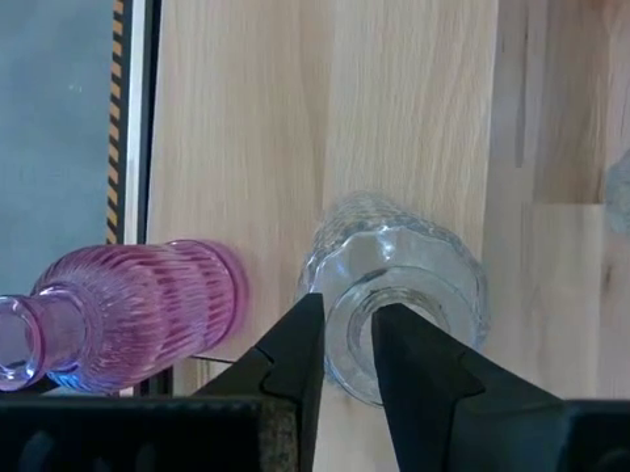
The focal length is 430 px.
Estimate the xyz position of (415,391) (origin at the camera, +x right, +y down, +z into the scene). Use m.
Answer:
(0.017, 0.027, 0.073)

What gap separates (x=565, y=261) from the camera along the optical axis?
249 mm

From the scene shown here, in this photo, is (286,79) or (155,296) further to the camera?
(286,79)

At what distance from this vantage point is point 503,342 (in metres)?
0.257

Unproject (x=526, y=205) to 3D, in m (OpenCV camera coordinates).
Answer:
(0.128, -0.019, 0.255)

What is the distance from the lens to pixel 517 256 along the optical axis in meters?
0.256

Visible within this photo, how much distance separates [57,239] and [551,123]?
1.457 metres

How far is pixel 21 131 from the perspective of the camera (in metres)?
1.384

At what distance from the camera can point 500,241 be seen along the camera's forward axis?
25.8cm

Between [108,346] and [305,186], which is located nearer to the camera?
[108,346]

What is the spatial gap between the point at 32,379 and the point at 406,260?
122 millimetres

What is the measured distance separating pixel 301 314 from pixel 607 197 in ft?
0.685

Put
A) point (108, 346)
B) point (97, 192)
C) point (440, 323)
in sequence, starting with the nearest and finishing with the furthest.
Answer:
point (440, 323), point (108, 346), point (97, 192)

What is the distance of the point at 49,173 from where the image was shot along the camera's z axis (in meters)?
1.355

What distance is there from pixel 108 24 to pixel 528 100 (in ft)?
4.688

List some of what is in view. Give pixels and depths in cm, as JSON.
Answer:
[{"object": "pink ribbed vase", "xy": [116, 315], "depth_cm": 15.7}]

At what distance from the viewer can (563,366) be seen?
0.249 metres

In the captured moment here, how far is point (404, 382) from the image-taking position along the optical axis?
0.078 meters
